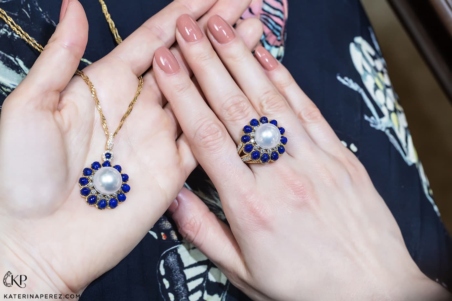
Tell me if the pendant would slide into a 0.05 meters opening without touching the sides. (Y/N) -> Y
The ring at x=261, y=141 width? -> Roughly 0.025 meters.
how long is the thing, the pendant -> 0.036 meters end to end.
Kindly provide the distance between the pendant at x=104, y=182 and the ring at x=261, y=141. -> Best guess: 0.084 meters.
